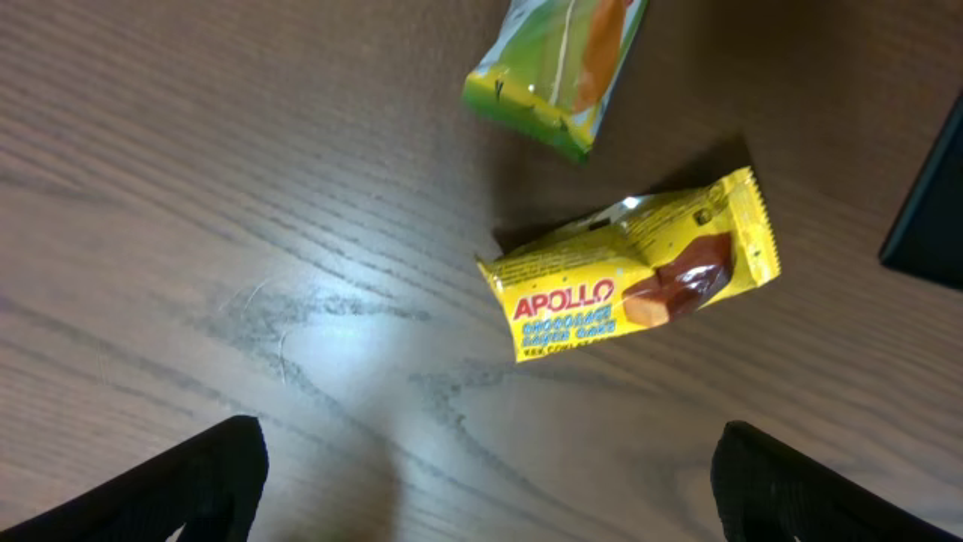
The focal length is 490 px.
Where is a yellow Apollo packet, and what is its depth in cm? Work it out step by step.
Position in the image: (670, 253)
Edge pixels: (506, 316), (765, 213)
Apparent size = √((765 - 506)² + (316 - 213)²) = 279 px
Real size ≈ 10.6 cm
Depth = focal length · real size / apparent size = 490 · 10.6 / 279 = 18.6 cm
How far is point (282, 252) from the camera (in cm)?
20.9
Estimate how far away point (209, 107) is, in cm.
19.5
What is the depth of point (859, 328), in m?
0.212
